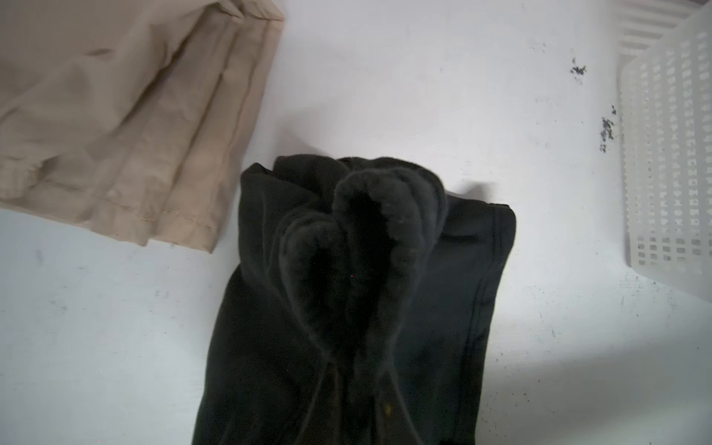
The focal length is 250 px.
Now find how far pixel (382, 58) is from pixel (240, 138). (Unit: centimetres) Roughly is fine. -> About 17 cm, straight-line.
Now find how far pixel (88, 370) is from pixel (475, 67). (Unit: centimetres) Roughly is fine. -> About 49 cm, straight-line.
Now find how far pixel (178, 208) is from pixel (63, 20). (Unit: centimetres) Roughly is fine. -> About 14 cm, straight-line.
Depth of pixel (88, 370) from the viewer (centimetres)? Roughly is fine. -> Roughly 21 cm from the viewpoint.
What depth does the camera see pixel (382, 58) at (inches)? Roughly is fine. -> It's 11 in away.
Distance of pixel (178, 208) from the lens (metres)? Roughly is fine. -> That's 0.22 m.
